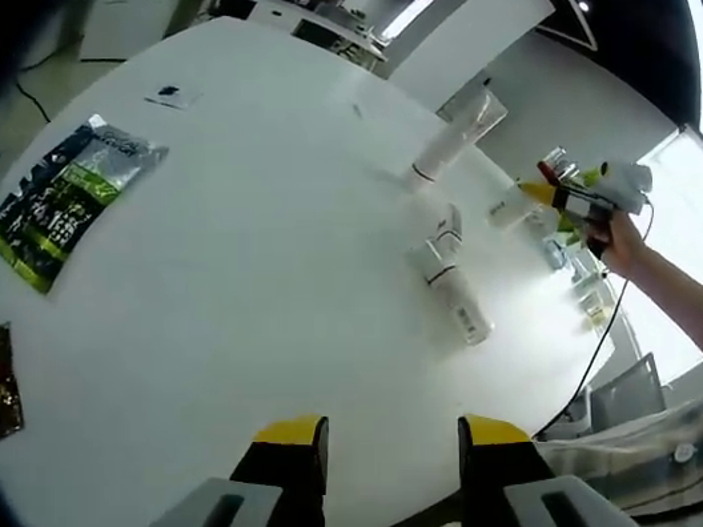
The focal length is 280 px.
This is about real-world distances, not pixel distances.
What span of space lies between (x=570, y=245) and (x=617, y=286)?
4.700ft

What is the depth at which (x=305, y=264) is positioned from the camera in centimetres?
21.2

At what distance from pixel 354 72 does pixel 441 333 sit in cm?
83.9

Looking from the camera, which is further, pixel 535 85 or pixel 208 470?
pixel 535 85

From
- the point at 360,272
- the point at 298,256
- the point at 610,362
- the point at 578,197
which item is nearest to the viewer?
the point at 298,256

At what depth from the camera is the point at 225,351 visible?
0.142 meters

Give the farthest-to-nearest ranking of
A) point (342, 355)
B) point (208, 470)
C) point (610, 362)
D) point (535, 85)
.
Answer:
1. point (535, 85)
2. point (610, 362)
3. point (342, 355)
4. point (208, 470)

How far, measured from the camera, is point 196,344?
0.443 feet

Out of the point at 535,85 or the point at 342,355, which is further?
the point at 535,85

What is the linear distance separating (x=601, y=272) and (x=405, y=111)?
42.04 inches

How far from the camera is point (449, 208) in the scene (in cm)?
37.8

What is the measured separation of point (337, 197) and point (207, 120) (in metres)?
0.172

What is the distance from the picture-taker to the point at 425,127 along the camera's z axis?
74.0 cm

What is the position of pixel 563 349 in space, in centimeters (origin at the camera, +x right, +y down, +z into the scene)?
(44.0, 17.3, 44.4)

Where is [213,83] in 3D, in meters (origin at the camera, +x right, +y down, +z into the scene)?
(-0.197, -0.249, 0.294)

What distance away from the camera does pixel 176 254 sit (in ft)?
0.513

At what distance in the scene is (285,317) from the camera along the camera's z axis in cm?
17.7

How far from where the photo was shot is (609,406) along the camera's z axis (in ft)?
2.163

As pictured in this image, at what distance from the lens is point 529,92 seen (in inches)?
88.03

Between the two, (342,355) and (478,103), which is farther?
(478,103)

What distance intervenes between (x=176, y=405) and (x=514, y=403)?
0.324m

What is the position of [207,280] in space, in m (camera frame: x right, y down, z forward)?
(-0.091, 0.008, 0.161)

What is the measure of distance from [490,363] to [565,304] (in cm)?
59.9
